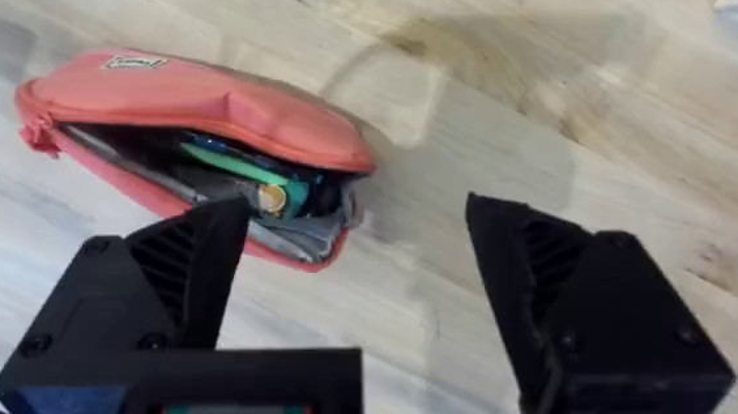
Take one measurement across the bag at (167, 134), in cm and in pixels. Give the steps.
Actual size ≈ 22.5 cm
Opposite edges: (27, 82), (356, 205)
Size in pixels = sqrt((356 - 27)^2 + (205 - 82)^2) = 351 px
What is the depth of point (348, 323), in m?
0.390
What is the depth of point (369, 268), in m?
0.378
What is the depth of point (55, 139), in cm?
27.9
